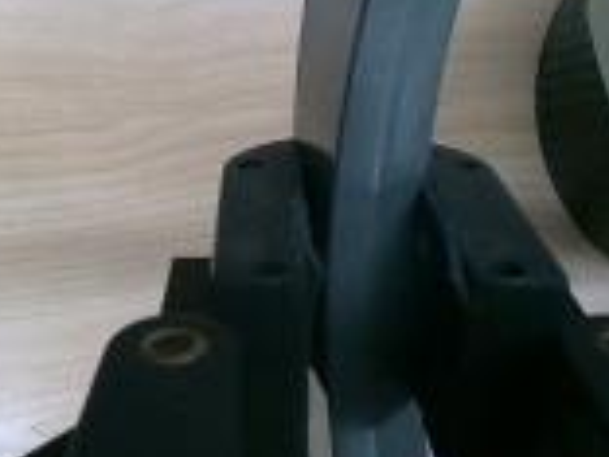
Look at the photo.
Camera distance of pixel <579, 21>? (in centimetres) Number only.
39.8

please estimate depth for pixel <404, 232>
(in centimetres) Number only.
9.5

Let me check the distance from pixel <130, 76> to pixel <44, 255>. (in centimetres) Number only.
8.7

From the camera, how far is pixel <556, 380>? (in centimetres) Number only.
7.7

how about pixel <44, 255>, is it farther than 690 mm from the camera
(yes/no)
no

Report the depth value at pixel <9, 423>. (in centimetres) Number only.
36.5

